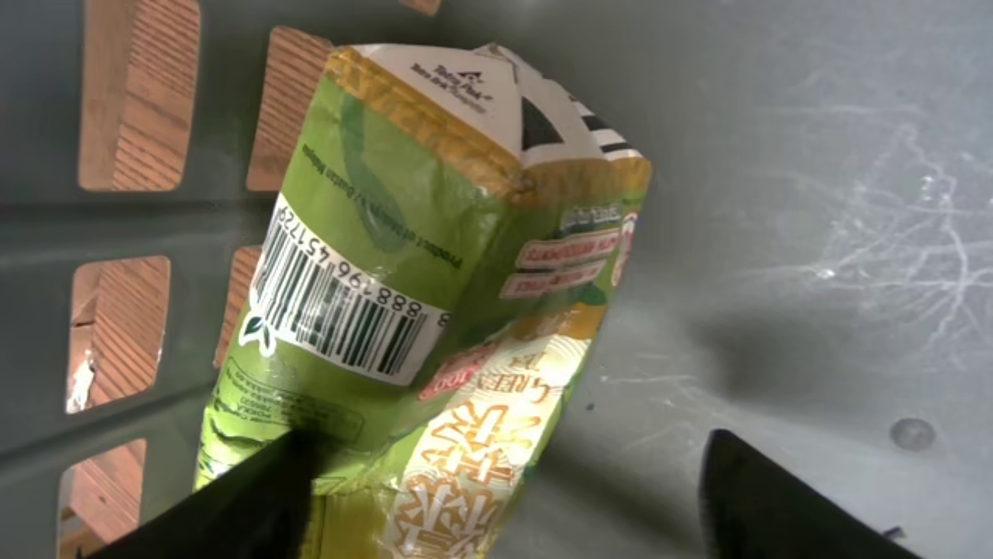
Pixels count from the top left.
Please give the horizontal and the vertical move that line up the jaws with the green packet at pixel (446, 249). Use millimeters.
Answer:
Move 6 mm to the left and 46 mm up.
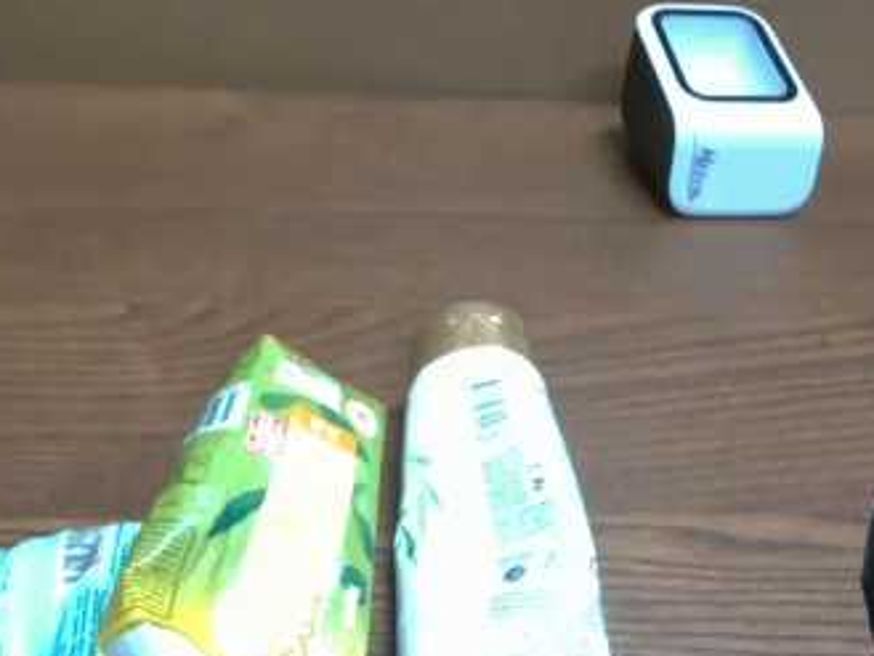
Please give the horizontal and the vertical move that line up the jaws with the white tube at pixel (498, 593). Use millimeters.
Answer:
Move 28 mm to the right and 124 mm down.
